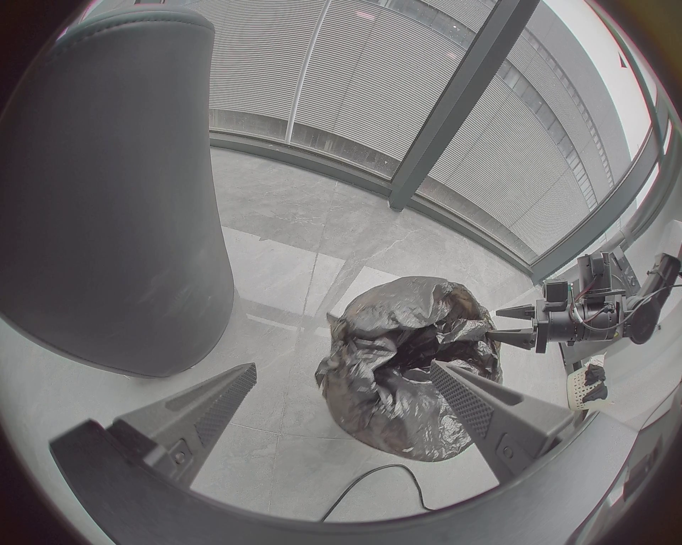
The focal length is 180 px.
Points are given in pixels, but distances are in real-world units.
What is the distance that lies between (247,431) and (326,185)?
0.843m

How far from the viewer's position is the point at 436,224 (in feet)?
2.941

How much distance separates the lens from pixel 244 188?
57.9 centimetres

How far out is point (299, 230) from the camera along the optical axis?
1.810 feet

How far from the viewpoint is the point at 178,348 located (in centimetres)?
18.7

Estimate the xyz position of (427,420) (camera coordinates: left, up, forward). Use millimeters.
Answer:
(-84, -145, 139)

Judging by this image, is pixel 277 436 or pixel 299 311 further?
pixel 299 311

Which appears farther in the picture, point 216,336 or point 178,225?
point 216,336

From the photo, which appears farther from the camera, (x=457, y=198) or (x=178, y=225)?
(x=457, y=198)

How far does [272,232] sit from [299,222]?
3.89 inches

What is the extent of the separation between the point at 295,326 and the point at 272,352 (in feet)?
0.241

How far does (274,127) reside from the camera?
686mm

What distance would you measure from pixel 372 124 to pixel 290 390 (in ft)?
3.179

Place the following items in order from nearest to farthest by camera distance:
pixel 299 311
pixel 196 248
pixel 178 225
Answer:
pixel 178 225 → pixel 196 248 → pixel 299 311

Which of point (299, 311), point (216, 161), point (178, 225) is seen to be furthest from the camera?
point (216, 161)

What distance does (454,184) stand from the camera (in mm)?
801

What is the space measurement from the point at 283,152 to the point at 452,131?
0.703 meters

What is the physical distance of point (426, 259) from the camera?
0.689 meters

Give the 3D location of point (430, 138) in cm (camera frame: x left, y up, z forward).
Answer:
(-34.1, 51.7, 56.4)

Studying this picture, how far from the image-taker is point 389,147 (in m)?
0.732

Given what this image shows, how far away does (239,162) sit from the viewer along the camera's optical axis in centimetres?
66.0

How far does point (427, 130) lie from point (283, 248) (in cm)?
73.5

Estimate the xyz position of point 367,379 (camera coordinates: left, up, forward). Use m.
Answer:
(-0.022, -0.090, 0.141)
